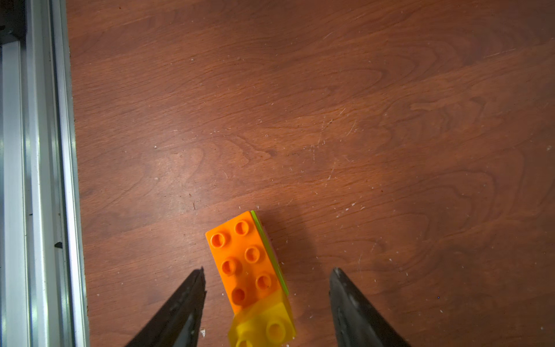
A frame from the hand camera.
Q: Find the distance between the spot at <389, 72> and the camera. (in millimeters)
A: 208
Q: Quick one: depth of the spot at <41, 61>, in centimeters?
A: 22.9
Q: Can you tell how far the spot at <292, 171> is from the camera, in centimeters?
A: 19.5
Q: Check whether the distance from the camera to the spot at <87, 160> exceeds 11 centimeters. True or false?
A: true
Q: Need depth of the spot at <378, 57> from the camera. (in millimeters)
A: 212
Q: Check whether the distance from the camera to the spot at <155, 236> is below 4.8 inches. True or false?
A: false
